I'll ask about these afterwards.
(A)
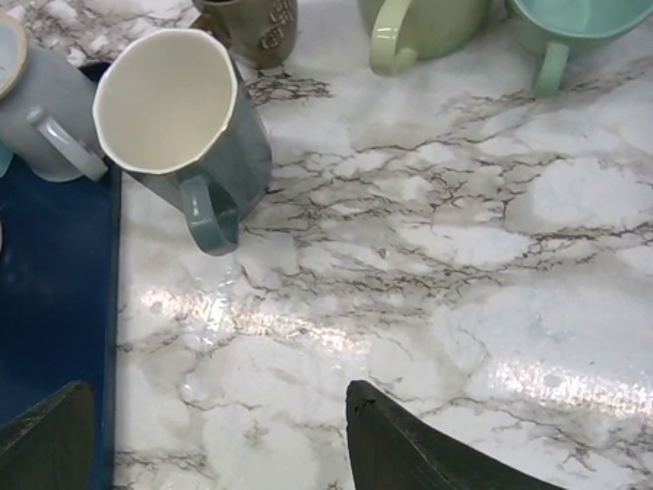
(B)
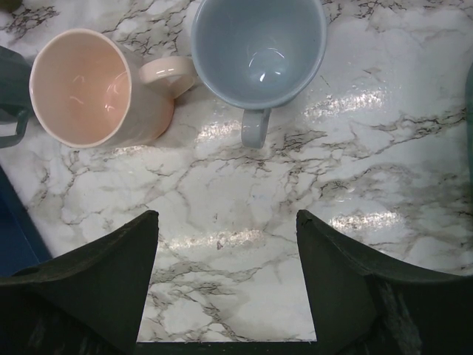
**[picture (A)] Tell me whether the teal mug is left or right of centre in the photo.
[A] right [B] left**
A

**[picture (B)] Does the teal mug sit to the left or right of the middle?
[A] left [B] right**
A

